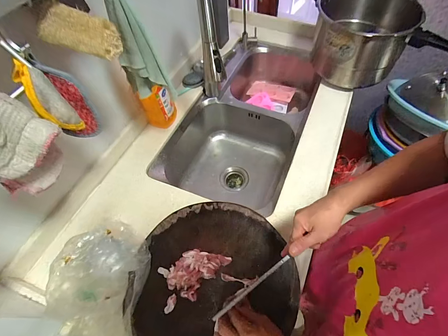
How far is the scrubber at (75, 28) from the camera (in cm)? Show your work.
Edges: (38, 21), (123, 49)
Physical span ≈ 13.5 cm
Span in the image = √((123 − 38)² + (49 − 21)²) = 89 px
Focal length ≈ 250 px
Distance = focal length × physical span / span in the image = 250 × 13.5 / 89 = 37.9 cm
